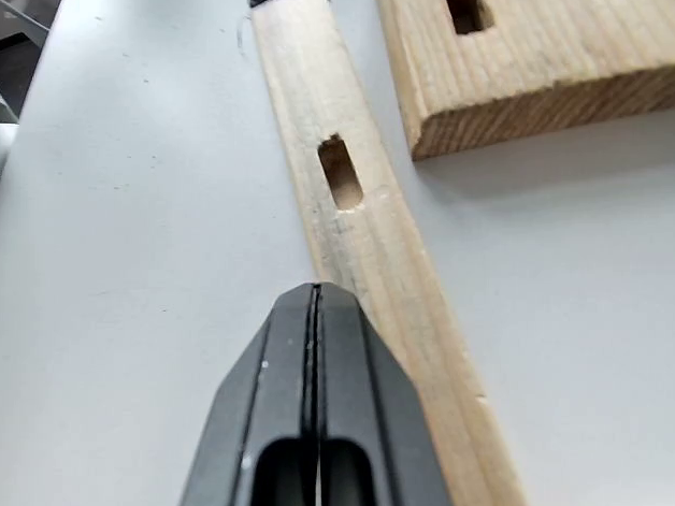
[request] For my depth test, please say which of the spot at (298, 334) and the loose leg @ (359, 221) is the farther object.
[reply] loose leg @ (359, 221)
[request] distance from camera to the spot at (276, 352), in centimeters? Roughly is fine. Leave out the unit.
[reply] 6
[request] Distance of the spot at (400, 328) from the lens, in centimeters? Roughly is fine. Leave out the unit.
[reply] 10
